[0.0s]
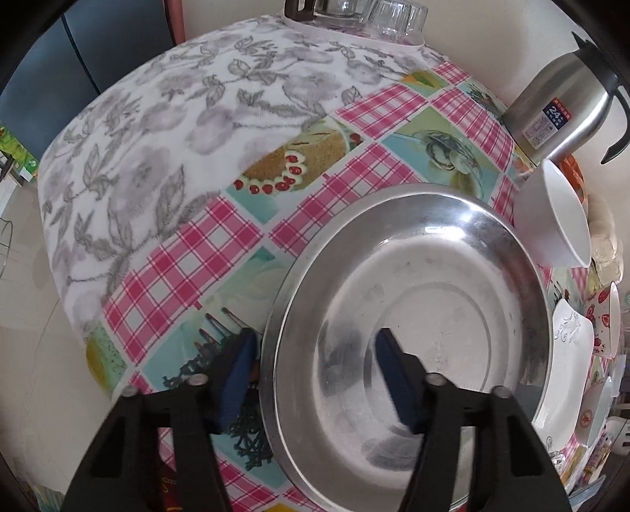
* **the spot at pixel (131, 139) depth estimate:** 6.4 in
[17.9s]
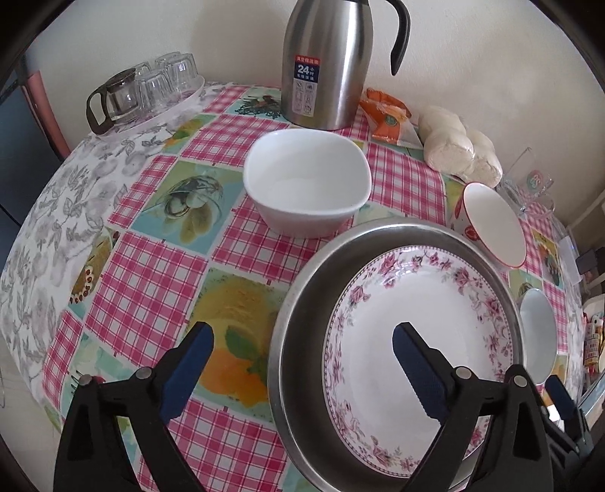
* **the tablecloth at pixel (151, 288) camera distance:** 7.6 in
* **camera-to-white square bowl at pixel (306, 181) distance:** 10.1 in
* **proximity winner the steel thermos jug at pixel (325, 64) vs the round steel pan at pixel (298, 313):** the round steel pan
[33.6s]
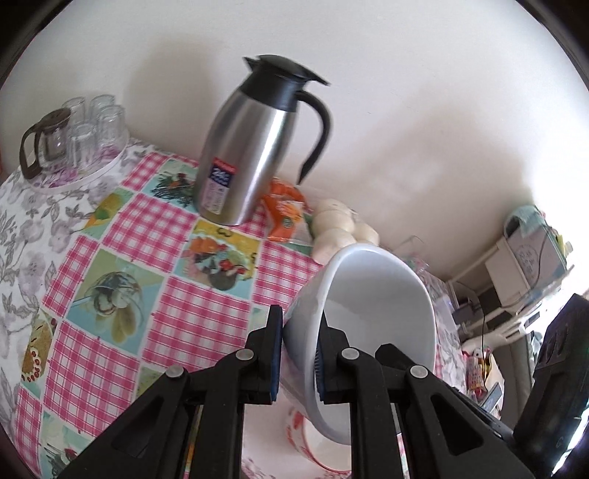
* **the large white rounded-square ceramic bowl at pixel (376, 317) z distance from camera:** 6.5 in
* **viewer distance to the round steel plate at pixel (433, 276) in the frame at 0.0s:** 6.2 in
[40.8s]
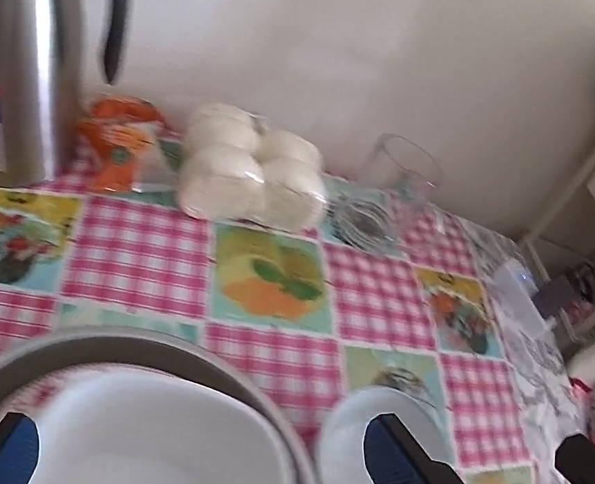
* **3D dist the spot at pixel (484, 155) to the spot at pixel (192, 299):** 20.3 in
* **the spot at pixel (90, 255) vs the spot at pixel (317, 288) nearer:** the spot at pixel (90, 255)
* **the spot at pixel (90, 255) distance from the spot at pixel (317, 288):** 8.4 in
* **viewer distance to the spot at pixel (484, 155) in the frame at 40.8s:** 24.5 in
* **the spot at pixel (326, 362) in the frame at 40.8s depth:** 14.1 in
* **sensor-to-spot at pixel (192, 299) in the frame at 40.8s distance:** 13.6 in
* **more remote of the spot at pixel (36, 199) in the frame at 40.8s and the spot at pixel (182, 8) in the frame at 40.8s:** the spot at pixel (182, 8) in the frame at 40.8s
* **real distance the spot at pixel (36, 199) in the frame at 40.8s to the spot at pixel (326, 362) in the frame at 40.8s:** 12.3 in
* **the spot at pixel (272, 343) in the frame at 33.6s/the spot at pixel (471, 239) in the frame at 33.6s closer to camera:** the spot at pixel (272, 343) in the frame at 33.6s
